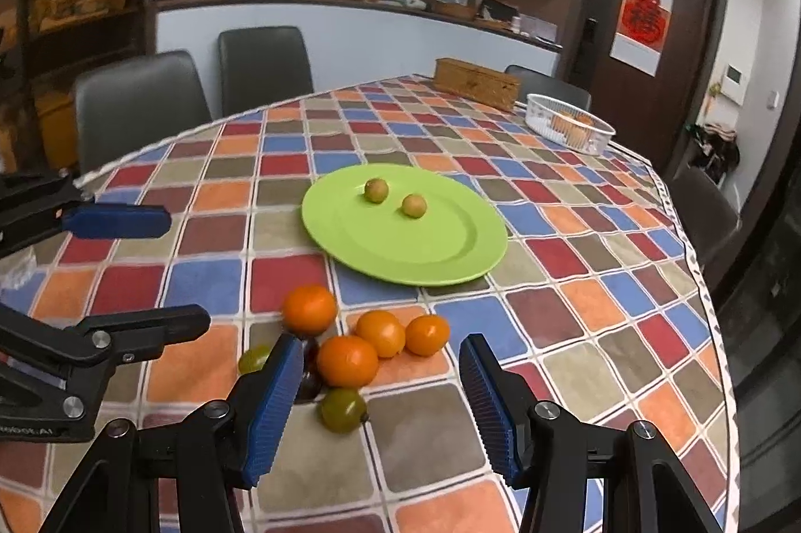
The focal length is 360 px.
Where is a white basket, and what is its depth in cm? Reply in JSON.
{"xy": [550, 117], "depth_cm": 74.3}
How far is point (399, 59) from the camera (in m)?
1.932
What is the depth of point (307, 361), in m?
0.221
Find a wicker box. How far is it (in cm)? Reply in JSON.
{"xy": [486, 86], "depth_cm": 92.3}
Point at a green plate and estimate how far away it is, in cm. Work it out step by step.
Location: (457, 242)
Edges: (301, 207), (506, 241)
Apparent span = √((506 - 301)² + (241 - 207)²) = 208 px
Actual span ≈ 21.6 cm
Depth = focal length · actual span / apparent span = 360 · 21.6 / 208 = 37.4 cm
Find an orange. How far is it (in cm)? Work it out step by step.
Location: (348, 361)
Edges: (316, 362), (378, 362)
Apparent span = 378 - 316 = 62 px
Actual span ≈ 3.9 cm
Depth = focal length · actual span / apparent span = 360 · 3.9 / 62 = 22.6 cm
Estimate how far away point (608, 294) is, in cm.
34.5
